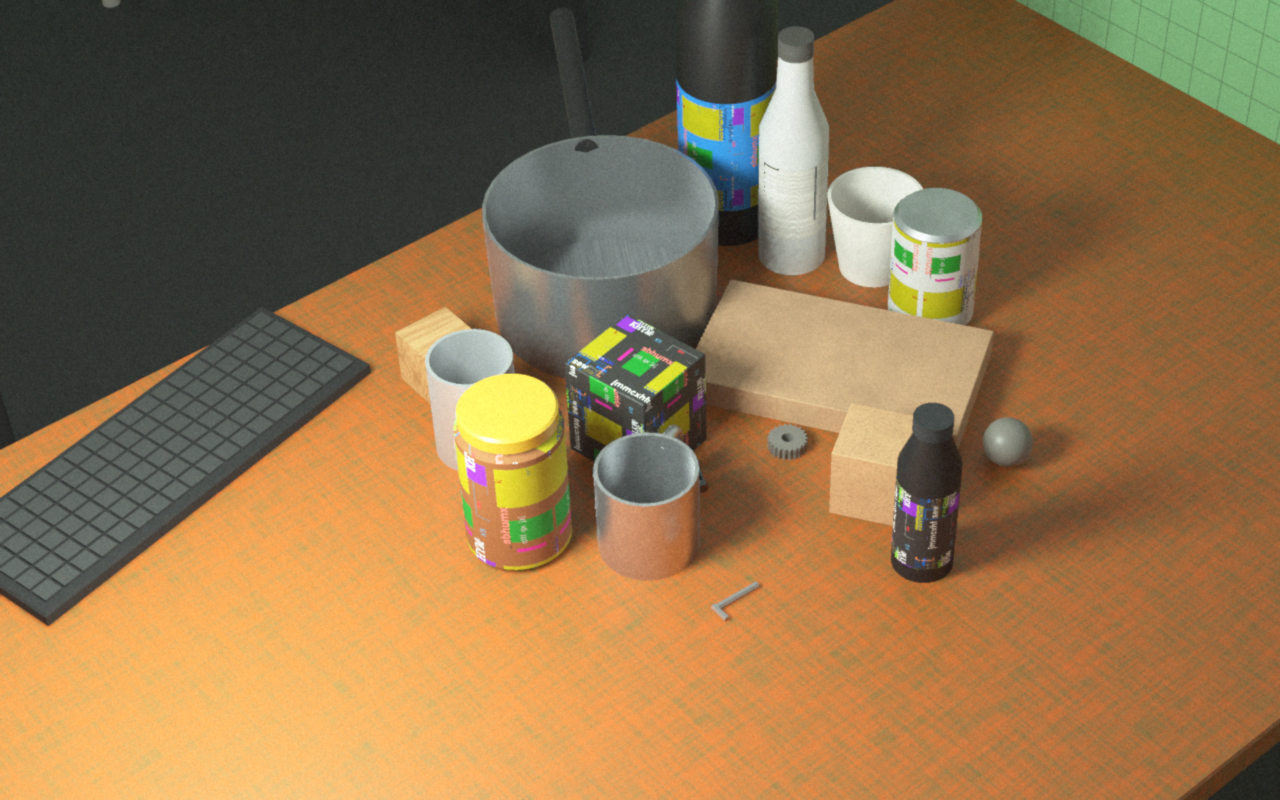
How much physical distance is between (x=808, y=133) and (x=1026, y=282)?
246 millimetres

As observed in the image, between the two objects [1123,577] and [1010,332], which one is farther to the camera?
[1010,332]

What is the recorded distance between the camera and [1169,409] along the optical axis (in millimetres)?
1799

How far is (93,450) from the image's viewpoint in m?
1.778

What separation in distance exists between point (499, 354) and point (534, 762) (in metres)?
0.363

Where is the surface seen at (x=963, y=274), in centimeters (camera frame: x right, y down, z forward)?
(27.2, -10.6, 183.3)

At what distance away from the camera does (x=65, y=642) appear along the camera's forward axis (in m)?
1.647

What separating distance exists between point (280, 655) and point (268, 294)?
4.519ft

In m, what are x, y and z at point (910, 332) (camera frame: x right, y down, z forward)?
(0.229, -0.057, 1.841)

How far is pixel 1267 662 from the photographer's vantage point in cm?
159.6

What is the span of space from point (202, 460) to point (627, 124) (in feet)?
5.099

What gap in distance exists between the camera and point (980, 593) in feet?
5.431

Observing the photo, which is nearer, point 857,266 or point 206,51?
point 857,266

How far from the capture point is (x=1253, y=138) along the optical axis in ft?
6.803

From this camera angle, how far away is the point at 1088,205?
6.578ft

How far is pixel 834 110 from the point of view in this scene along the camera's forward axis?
6.985ft

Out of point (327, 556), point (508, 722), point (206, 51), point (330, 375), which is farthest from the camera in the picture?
point (206, 51)
